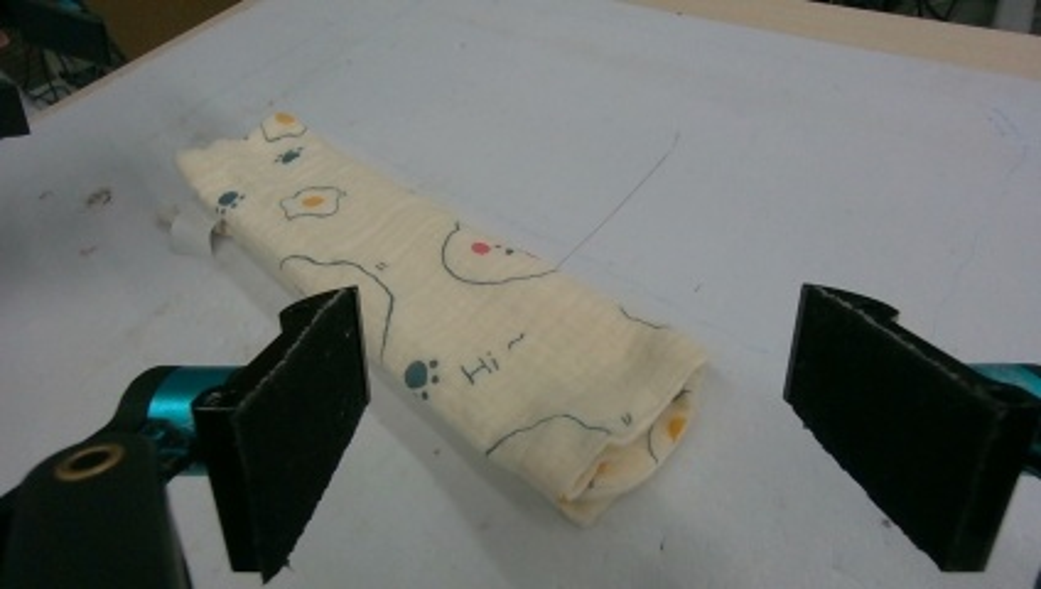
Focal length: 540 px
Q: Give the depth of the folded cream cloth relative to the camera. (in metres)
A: 0.179 meters
